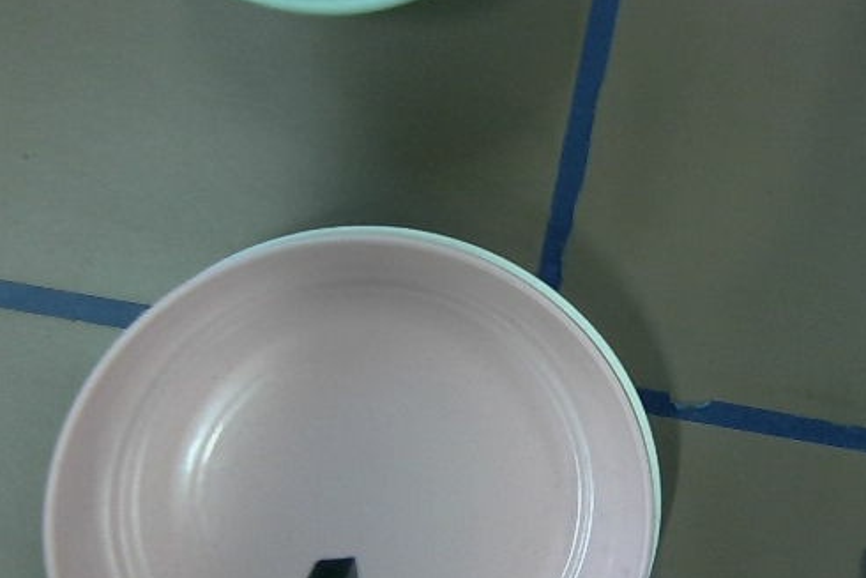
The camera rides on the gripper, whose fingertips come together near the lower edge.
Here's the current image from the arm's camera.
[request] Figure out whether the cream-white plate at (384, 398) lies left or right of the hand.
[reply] left
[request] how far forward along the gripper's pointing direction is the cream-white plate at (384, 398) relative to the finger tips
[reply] about 14.0 cm
